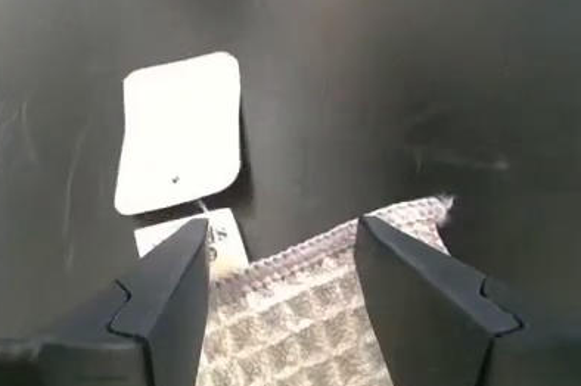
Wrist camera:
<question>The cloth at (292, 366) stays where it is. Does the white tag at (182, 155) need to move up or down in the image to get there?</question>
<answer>Down</answer>
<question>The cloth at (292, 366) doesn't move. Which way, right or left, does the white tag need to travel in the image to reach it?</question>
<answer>Right</answer>
